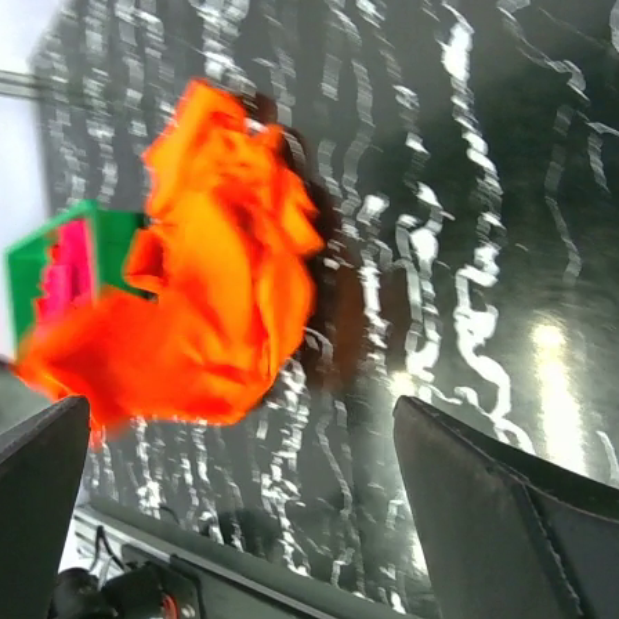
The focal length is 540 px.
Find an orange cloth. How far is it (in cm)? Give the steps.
Pixel: (192, 353)
Opposite edges: (108, 426), (280, 159)
Apparent size = sqrt((280 - 108)^2 + (426 - 159)^2) = 318 px
Real size ≈ 23.8 cm
Distance = focal length * real size / apparent size = 540 * 23.8 / 318 = 40.4 cm
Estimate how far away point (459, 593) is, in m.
0.104
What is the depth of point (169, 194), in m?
0.523
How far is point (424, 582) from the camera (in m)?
0.365
